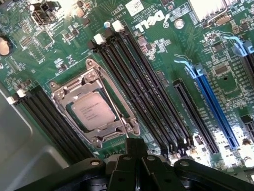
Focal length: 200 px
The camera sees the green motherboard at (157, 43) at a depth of 0.178 metres.
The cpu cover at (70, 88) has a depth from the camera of 0.210 metres.
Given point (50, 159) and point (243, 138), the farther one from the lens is point (50, 159).
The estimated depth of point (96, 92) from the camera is 0.203 metres.
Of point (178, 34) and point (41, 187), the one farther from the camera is point (178, 34).
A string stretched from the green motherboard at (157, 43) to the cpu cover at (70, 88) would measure 0.104 metres.
